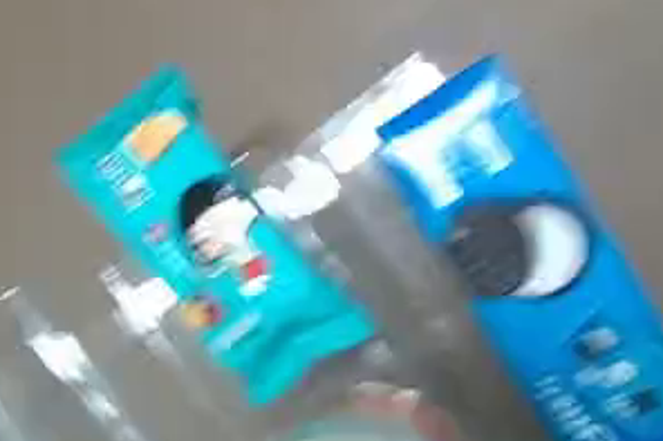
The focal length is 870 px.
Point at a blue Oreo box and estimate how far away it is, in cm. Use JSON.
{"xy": [491, 193], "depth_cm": 34.6}
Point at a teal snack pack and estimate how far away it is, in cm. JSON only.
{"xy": [148, 171], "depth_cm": 31.2}
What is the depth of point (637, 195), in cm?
42.7
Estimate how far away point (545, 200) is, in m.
0.345
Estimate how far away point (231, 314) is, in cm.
30.9
